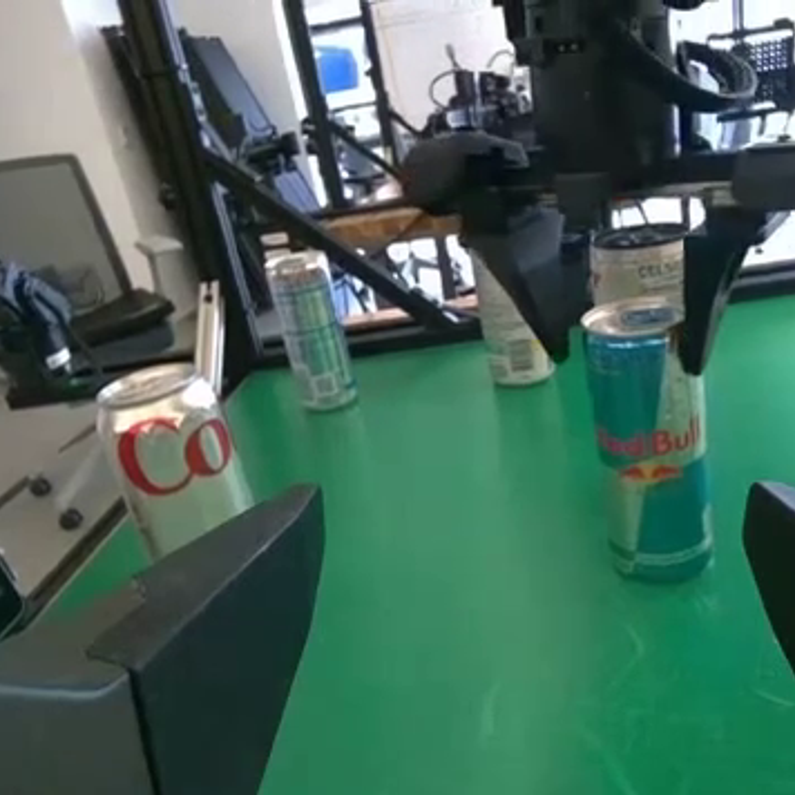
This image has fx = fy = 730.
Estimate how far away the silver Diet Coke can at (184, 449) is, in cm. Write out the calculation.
Actual size ≈ 6.1 cm
Edge pixels: (116, 477), (228, 433)
Apparent size = √((228 - 116)² + (477 - 433)²) = 120 px
Distance from the camera = focal length × actual size / apparent size = 730 × 6.1 / 120 = 37.1 cm
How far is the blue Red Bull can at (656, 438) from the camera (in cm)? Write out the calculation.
Actual size ≈ 4.9 cm
Edge pixels: (599, 446), (705, 432)
Apparent size = √((705 - 599)² + (446 - 432)²) = 107 px
Distance from the camera = focal length × actual size / apparent size = 730 × 4.9 / 107 = 33.4 cm
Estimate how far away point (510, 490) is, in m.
0.487
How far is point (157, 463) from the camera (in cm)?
37.9
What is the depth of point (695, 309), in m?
0.306
